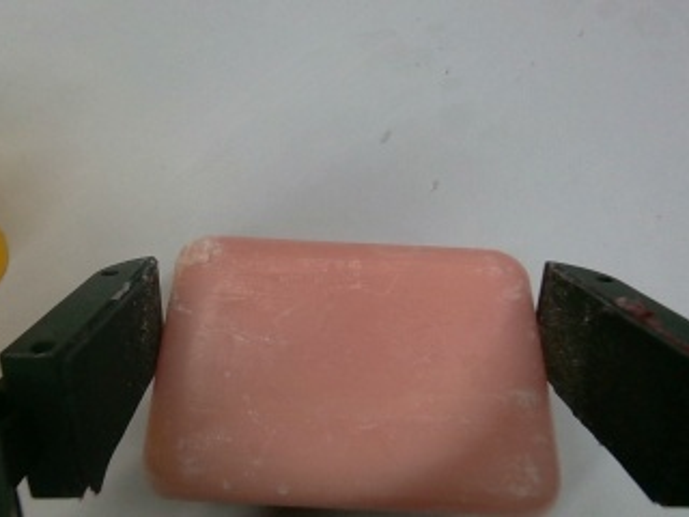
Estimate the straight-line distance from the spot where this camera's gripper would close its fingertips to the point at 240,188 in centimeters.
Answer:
4.6

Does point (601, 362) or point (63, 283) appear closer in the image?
point (601, 362)

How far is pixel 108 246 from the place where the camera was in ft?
0.407

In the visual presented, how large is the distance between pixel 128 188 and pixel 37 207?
0.026m

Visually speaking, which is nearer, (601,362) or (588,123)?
(601,362)

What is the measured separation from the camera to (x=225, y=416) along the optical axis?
0.239 feet

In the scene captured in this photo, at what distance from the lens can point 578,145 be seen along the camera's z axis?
0.507 feet

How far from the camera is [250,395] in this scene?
7.4 centimetres

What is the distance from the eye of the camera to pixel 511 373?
0.082 metres

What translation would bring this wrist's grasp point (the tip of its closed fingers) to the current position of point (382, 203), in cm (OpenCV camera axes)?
(1.2, -2.4, 2.4)

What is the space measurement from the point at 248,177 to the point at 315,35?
0.064 m

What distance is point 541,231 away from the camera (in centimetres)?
13.9

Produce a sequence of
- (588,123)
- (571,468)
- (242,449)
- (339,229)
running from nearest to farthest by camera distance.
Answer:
1. (242,449)
2. (571,468)
3. (339,229)
4. (588,123)

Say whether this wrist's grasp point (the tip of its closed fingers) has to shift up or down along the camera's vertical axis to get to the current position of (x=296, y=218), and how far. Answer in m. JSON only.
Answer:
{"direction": "up", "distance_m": 0.019}

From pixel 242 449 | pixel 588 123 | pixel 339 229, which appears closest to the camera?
pixel 242 449

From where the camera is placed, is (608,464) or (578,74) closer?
(608,464)

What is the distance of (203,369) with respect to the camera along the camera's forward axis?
75 millimetres

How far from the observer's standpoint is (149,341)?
0.083 m

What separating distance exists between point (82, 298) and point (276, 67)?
0.111 metres

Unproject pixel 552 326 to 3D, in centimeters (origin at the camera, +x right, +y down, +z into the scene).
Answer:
(3.8, 1.3, 9.0)

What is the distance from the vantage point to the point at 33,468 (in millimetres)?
62

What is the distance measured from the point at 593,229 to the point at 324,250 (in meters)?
0.094

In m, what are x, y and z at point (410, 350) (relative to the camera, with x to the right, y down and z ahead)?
(0.011, 0.015, 0.080)

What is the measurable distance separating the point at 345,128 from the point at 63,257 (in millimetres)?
91

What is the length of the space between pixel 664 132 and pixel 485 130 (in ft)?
0.192

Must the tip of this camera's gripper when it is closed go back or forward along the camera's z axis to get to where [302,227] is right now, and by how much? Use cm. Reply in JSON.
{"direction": "forward", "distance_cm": 1.8}

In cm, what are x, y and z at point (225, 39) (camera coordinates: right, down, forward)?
(-4.2, -7.7, 16.0)
